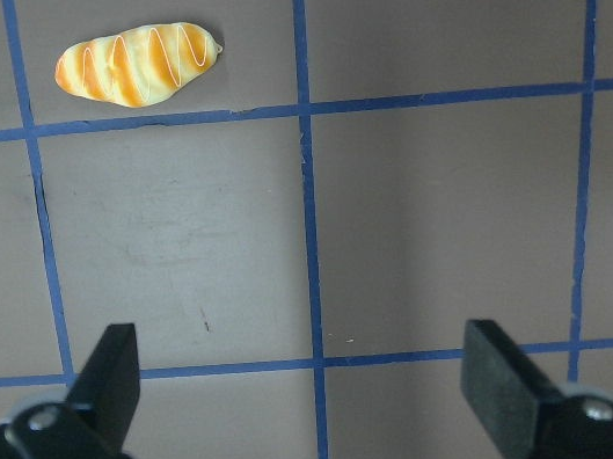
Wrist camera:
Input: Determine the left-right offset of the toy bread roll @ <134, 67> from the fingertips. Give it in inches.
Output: 4.6 inches left.
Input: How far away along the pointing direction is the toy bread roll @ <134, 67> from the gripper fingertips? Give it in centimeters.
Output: ~28.7 centimeters.
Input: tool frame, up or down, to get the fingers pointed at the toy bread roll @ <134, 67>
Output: Up.
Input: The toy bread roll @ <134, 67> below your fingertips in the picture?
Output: No.
